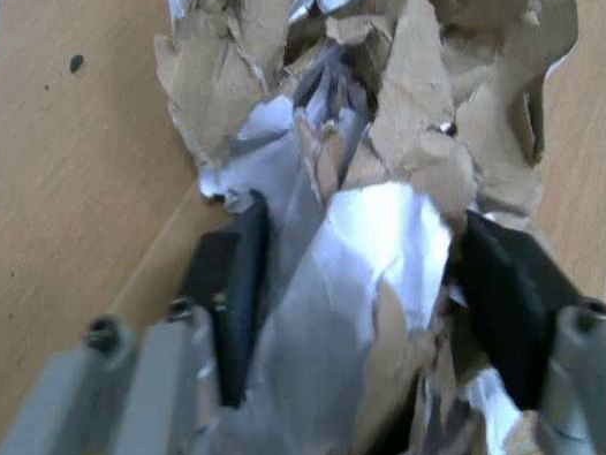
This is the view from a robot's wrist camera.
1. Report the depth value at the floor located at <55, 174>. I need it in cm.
That's 15 cm.
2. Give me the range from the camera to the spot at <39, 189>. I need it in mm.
Looks like 152 mm.
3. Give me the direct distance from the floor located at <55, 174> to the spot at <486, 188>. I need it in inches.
That's roughly 7 in.
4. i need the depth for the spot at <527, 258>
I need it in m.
Somewhere near 0.10 m.
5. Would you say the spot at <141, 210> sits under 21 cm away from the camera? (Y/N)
Y.
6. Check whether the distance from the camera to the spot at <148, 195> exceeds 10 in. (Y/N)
N.
